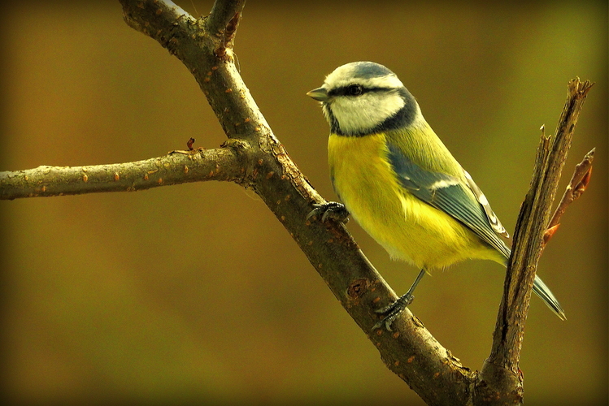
The small bird, length end to end in mm?
Answer:
106 millimeters.
20 millimeters wide hole, the small bird pass or not
True or false?
Answer:
False.
Can you tell how far the small bird is from the camera in mm?
Answer:
269 millimeters.
